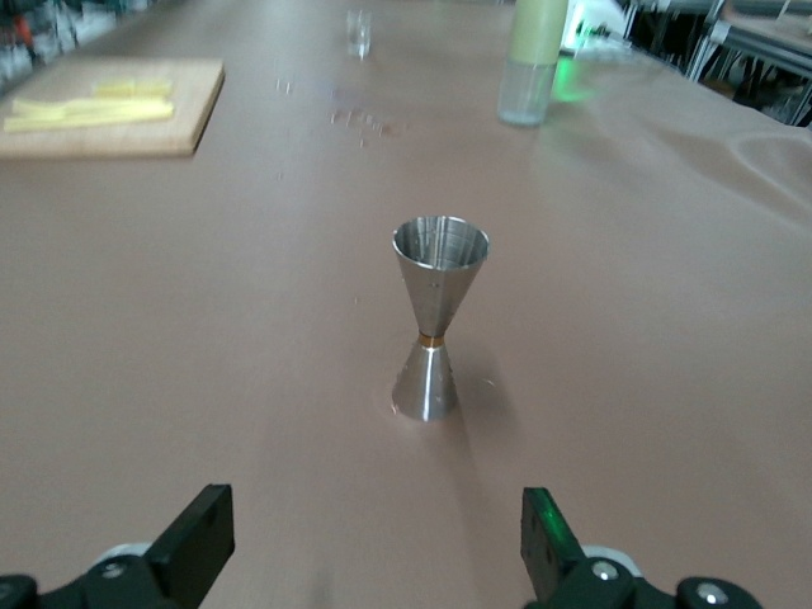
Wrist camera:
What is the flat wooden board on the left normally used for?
It is normally used as a surface for cutting or preparing food.
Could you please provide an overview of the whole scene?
A metal, hourglass-shaped measuring vessel stands on a broad brown surface, with two dark gripper fingers visible at the bottom edge. Behind it are a wooden board holding pale yellow strips, a small clear glass, and a pale green and clear container. Some droplets of liquid are scattered on the surface.
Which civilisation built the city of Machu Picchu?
Machu Picchu was built by the Inca civilisation.
The steel hourglass-shaped jigger located at (434, 319) closer than 20 cm to the fingertips? Yes or no?
yes
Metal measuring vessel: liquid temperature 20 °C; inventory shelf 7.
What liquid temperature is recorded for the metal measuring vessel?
20 °C
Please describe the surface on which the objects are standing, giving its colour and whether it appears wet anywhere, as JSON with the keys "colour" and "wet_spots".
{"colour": "brown", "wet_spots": true}
